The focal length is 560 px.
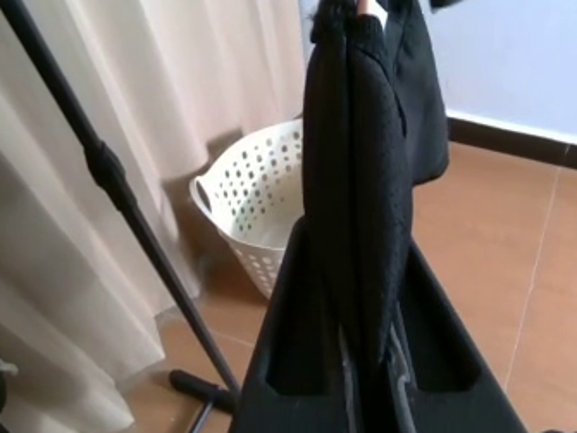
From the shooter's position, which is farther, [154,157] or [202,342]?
[154,157]

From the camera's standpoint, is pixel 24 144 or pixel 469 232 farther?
pixel 469 232

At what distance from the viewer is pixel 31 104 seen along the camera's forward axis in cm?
88.8

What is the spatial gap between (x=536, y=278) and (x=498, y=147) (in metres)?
0.44

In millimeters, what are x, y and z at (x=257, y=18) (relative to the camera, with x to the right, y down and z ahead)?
(-75, -484, 1398)

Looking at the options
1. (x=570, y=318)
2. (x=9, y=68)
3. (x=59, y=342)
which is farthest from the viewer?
(x=570, y=318)

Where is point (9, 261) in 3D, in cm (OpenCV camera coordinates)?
(-44.9, 7.3, 90.5)

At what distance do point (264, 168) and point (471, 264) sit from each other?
22.88 inches

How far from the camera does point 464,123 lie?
1.60 metres

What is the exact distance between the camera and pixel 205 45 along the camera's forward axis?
123.4 centimetres

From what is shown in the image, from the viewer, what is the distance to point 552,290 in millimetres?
1320

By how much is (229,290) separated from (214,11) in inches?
26.43

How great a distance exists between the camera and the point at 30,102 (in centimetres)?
88.4

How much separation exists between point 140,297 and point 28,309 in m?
0.35

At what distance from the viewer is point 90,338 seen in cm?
114.2

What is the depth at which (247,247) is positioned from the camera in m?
1.14

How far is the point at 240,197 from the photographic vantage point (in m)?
1.41

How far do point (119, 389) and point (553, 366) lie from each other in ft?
3.25

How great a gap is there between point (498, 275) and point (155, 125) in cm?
88.7

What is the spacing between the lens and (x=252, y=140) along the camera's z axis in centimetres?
136.5

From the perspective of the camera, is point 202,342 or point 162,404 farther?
point 162,404

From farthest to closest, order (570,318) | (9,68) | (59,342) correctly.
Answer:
(570,318), (59,342), (9,68)

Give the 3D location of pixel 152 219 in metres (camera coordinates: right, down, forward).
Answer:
(-0.282, 0.008, 1.168)
